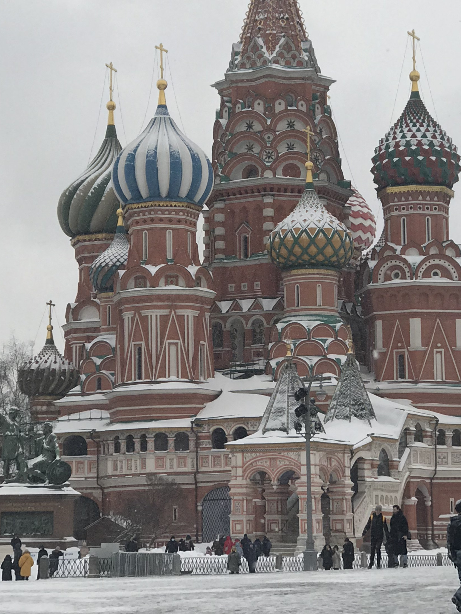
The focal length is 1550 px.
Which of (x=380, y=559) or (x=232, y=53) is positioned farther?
(x=232, y=53)

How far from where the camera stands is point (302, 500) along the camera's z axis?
49709 mm

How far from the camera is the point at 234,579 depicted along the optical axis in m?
30.2

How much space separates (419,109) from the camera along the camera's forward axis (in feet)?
213

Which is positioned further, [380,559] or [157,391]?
[157,391]

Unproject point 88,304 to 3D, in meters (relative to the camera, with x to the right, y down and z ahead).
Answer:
(-6.52, -0.10, 71.21)

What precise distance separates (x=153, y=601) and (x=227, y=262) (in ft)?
147

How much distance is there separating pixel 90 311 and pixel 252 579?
42069mm

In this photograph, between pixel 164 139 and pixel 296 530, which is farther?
pixel 164 139

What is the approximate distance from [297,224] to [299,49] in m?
11.2

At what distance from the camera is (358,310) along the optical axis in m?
65.7

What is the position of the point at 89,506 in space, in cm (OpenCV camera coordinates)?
(-553, 780, 6113)

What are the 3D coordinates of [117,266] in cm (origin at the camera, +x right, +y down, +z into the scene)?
(-488, -177, 6731)

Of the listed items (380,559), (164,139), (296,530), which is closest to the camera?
(380,559)

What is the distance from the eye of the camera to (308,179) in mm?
62638

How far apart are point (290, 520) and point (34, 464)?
9.53 metres

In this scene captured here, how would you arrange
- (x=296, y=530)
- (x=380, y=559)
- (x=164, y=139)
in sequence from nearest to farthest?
(x=380, y=559) → (x=296, y=530) → (x=164, y=139)

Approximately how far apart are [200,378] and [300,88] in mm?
14593

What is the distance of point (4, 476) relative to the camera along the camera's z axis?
56.8 metres

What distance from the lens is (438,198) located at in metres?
63.6

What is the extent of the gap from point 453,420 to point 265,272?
10.5 metres

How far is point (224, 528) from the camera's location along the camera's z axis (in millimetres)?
57655

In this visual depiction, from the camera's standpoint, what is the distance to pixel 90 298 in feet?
234
